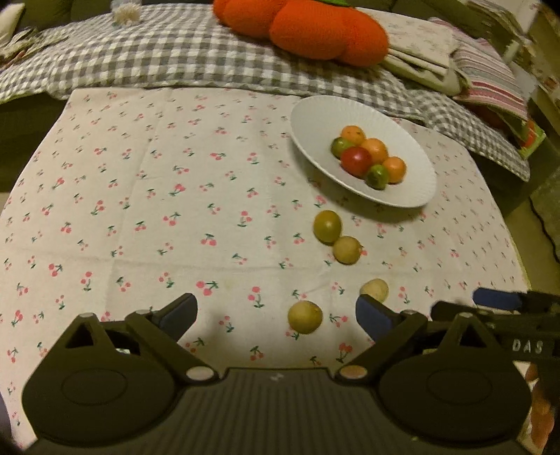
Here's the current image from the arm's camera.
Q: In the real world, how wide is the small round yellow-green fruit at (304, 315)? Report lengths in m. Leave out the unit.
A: 0.027
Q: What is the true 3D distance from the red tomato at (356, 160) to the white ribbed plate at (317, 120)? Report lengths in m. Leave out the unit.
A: 0.088
